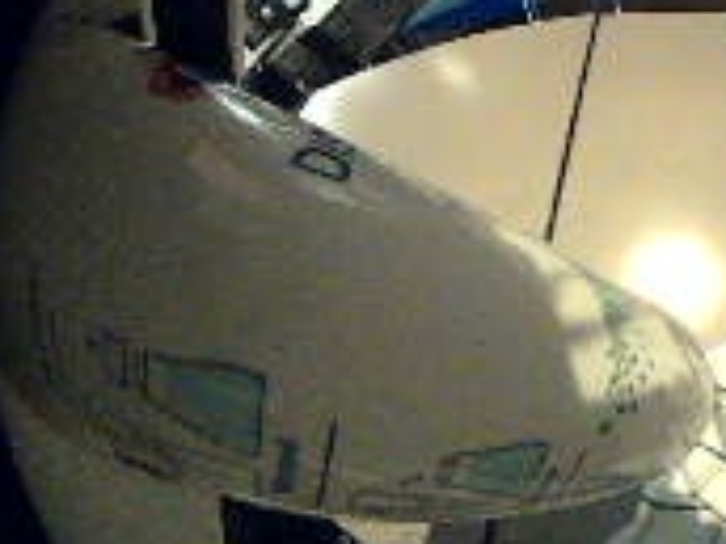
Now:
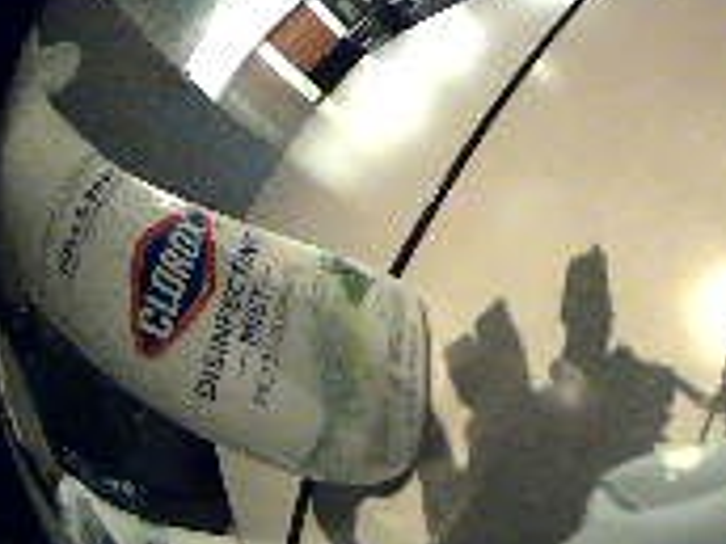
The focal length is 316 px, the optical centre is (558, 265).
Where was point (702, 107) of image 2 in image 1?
[694, 193]
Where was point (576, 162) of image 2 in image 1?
[635, 229]
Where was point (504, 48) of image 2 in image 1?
[534, 126]
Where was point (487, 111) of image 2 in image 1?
[554, 188]
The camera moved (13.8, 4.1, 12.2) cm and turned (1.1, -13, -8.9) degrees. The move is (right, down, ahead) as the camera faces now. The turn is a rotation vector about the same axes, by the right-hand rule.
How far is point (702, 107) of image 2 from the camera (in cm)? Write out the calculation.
Same point in image 1: (694, 193)
Lens distortion: too large to triangulate
Depth by eye ≈ 14.4 cm
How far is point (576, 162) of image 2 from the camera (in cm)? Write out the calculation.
Same point in image 1: (635, 229)
Lens distortion: small
Without the rotation = (635, 229) rotated by (-1.1, 13, 8.9) degrees = (721, 252)
Disparity in x = 721 - 576 = 145 px
Pixels from centre = 721 - 558 = 163 px
Depth = (focal length * move right - pixels from centre * move ahead) / disparity = (316 * 13.8 - 163 * 12.2) / 145 = (4360.8 - 1988.6) / 145 = 2372.2 / 145 = 16.4 cm
